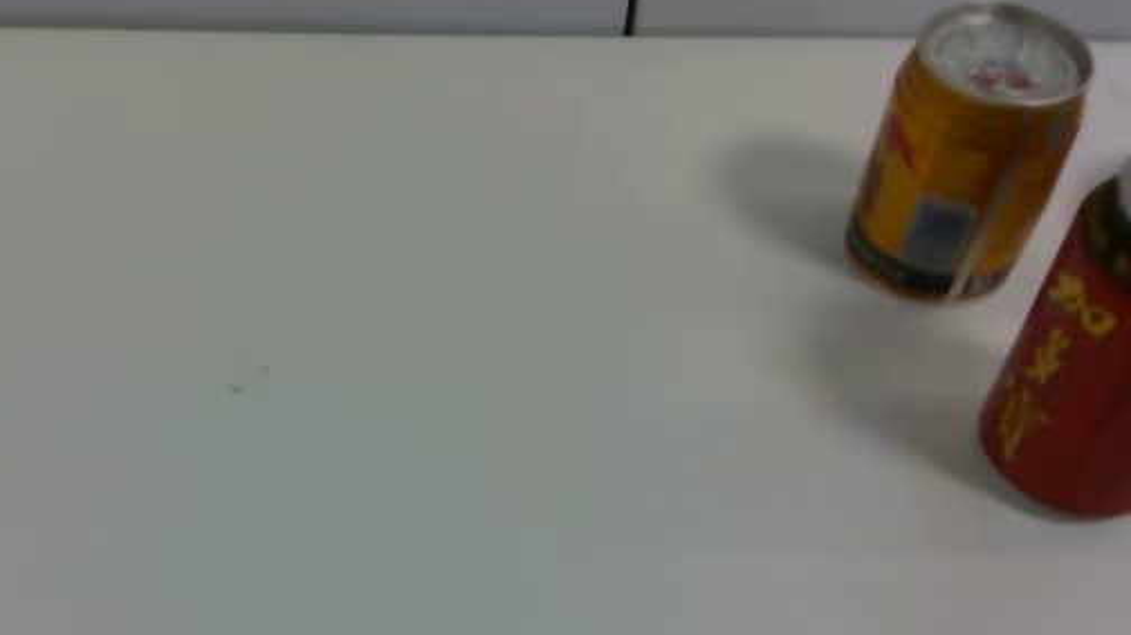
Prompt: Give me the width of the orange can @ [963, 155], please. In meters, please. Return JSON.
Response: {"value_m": 0.060}

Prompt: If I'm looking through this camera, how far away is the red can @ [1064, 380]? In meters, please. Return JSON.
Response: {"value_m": 0.403}

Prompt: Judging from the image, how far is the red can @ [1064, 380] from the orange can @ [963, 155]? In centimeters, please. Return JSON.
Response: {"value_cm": 9.3}

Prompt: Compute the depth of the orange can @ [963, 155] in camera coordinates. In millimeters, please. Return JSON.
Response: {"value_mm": 454}

